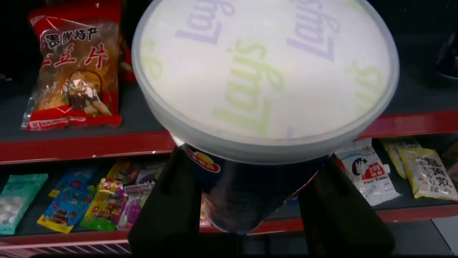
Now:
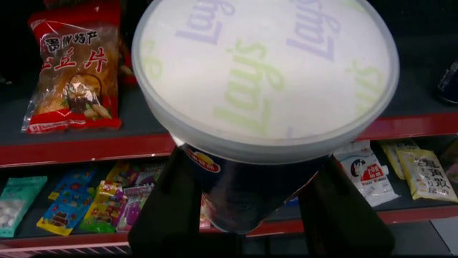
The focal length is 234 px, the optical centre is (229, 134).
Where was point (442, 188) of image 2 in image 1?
[444, 187]
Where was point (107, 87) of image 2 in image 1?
[108, 84]
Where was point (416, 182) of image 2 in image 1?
[418, 181]
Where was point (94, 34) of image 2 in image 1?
[94, 30]
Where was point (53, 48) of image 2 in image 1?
[53, 44]
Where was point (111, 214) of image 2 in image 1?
[111, 212]
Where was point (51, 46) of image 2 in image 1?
[51, 42]
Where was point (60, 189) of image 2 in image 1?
[61, 187]
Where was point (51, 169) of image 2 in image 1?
[51, 166]
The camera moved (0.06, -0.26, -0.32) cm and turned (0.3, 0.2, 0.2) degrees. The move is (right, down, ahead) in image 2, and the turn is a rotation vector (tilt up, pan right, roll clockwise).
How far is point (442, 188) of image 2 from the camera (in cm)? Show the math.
Match in image 1: (444, 187)
Lens distortion: small
Without the rotation = (444, 187) rotated by (-0.3, -0.2, -0.2) degrees = (443, 187)
Shift in x = 443 - 442 = 1 px, too small to triangulate
Depth by eye: about 74.3 cm
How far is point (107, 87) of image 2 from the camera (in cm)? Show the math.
Match in image 1: (108, 84)
Lens distortion: small
Without the rotation = (108, 84) rotated by (-0.3, -0.2, -0.2) degrees = (107, 86)
Shift in y = 86 - 87 = -1 px, too small to triangulate
Depth by eye: about 43.6 cm
